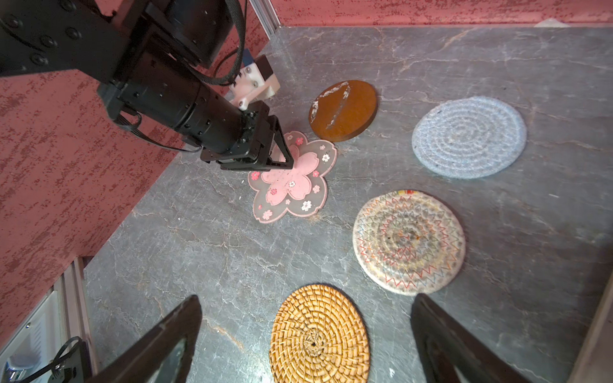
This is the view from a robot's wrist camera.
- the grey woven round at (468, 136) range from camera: 246 mm
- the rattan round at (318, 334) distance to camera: 223 mm
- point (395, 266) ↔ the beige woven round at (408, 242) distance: 27 mm
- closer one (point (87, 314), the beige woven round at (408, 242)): the beige woven round at (408, 242)
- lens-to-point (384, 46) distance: 376 mm
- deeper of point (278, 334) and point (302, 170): point (302, 170)
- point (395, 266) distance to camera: 220 mm
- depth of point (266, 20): 588 mm
